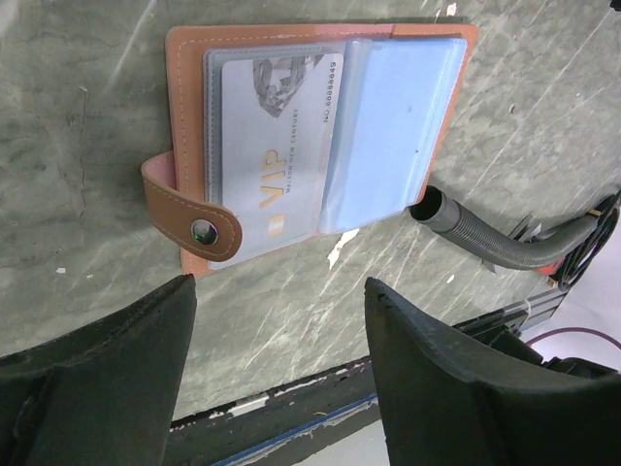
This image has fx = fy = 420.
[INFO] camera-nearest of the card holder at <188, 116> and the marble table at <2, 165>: The marble table.
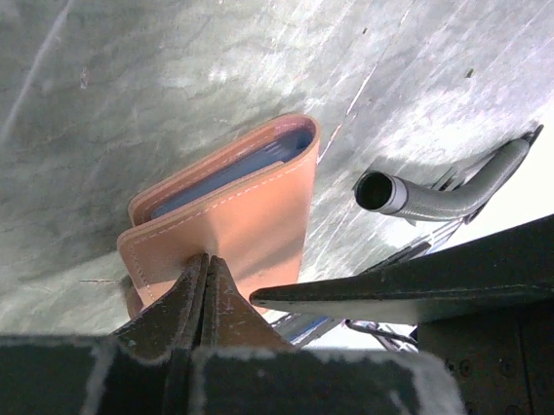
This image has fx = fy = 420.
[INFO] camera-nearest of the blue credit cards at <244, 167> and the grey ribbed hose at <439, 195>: The blue credit cards.
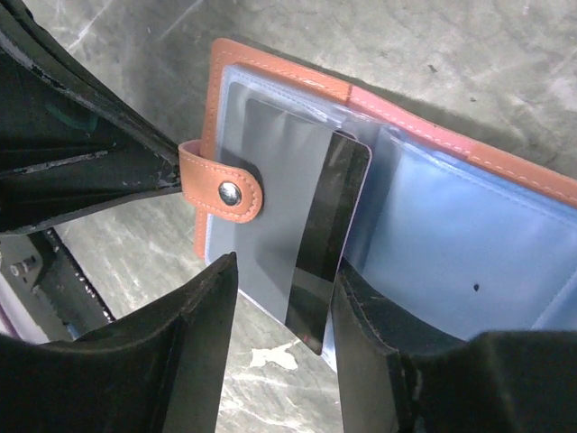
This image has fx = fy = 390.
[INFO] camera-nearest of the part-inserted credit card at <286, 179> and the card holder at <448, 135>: The card holder.
